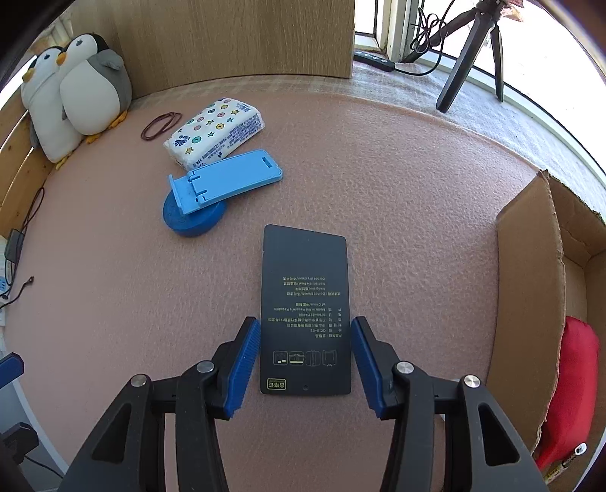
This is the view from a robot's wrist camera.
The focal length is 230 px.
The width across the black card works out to 0.048 m.
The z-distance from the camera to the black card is 0.119 m.
